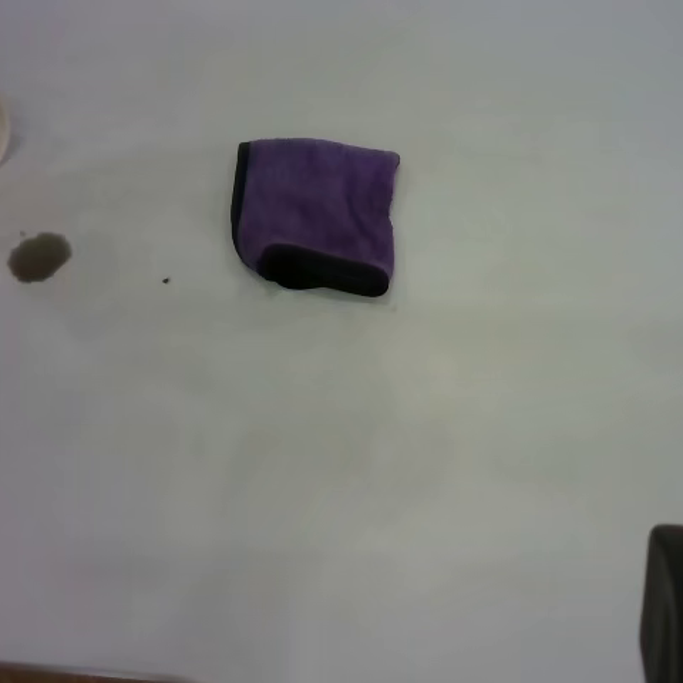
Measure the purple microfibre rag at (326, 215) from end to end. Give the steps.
Physical span: about 10.7 cm
Edges: (232, 207), (389, 222)
Apparent span = sqrt((389 - 232)^2 + (222 - 207)^2) = 158 px
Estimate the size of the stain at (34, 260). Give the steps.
Physical span: about 4.0 cm
Edges: (15, 277), (63, 237)
Apparent span = sqrt((63 - 15)^2 + (277 - 237)^2) = 62 px
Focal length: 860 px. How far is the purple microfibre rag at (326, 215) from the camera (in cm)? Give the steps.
Depth = focal length * physical span / apparent span = 860 * 10.7 / 158 = 58.2 cm
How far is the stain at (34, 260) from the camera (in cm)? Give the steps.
Depth = focal length * physical span / apparent span = 860 * 4.0 / 62 = 55.5 cm
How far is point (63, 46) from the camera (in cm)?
67.7
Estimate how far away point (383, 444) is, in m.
0.508
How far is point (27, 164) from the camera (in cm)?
61.6
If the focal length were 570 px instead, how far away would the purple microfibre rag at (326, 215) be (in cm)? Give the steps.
Depth = focal length * physical span / apparent span = 570 * 10.7 / 158 = 38.6 cm
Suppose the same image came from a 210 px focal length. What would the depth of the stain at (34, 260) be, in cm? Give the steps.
Depth = focal length * physical span / apparent span = 210 * 4.0 / 62 = 13.5 cm
